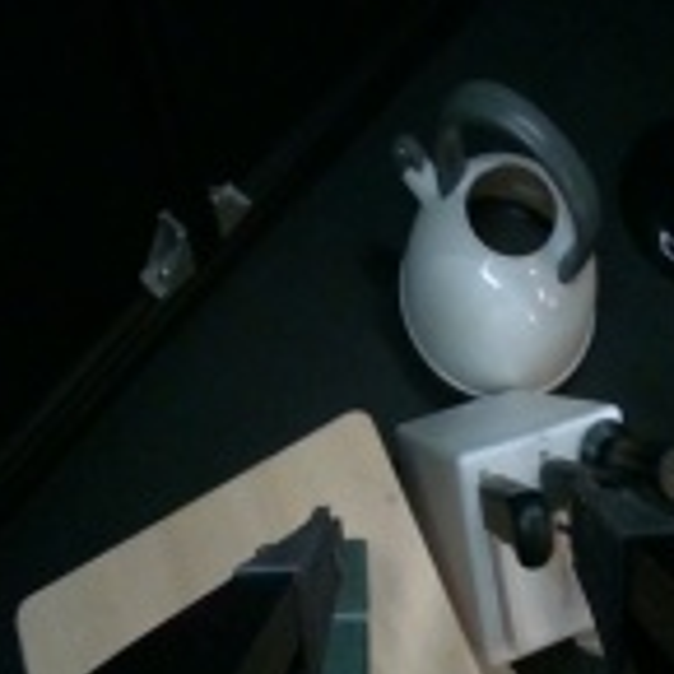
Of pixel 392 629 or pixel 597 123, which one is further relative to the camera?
pixel 597 123

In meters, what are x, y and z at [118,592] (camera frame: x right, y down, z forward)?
(-0.085, 0.075, 0.293)

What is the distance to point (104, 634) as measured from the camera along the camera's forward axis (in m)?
0.286

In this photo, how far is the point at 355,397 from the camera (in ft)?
1.504

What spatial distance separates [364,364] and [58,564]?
199 mm

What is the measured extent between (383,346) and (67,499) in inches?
7.92

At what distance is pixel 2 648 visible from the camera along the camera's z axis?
41.6 cm

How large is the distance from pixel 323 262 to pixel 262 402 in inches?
3.44

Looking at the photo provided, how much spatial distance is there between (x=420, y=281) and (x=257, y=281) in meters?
0.121

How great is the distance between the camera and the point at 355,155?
54.3 cm

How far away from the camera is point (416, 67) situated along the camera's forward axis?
23.16 inches

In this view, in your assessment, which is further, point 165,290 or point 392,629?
point 165,290

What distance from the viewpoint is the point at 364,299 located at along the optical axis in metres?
0.489

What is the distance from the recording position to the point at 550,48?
58.9cm

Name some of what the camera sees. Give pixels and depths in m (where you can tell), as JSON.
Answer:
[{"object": "cutting board", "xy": [178, 574], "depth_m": 0.295}, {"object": "kettle", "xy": [499, 253]}, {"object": "knife block", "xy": [448, 490]}]

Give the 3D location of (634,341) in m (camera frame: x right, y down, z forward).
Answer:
(0.197, 0.002, 0.464)

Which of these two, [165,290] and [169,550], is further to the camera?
[165,290]

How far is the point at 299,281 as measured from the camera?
49.9cm
